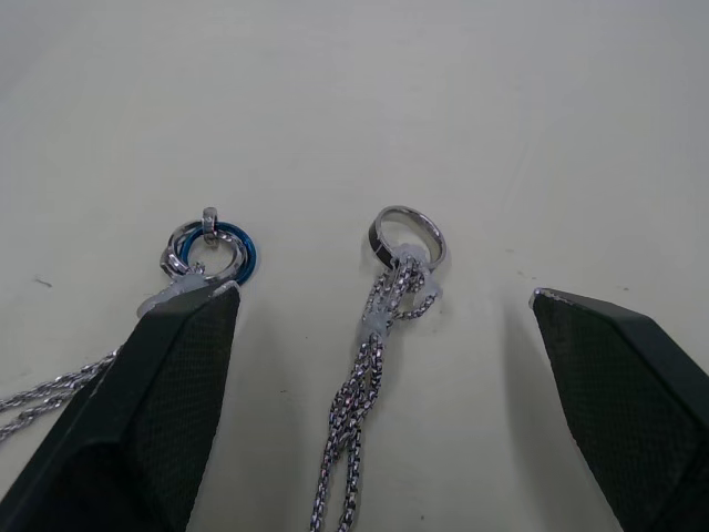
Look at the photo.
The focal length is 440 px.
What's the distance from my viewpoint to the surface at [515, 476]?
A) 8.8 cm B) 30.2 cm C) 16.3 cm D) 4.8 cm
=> A
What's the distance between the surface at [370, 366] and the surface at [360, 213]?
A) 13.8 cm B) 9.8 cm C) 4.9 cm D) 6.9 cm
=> C
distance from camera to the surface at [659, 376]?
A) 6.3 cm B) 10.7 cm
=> A
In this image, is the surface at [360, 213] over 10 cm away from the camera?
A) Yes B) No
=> A
